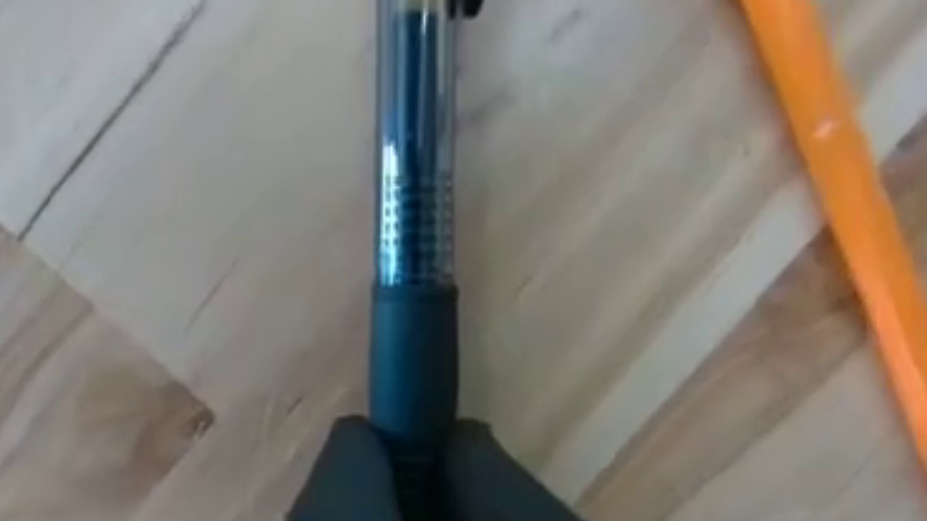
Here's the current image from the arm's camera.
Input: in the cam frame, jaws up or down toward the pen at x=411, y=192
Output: up
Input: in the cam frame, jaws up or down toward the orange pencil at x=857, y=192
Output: up
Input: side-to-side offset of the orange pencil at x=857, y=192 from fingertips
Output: 5 centimeters to the right
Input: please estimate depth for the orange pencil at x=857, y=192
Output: approx. 10 centimeters
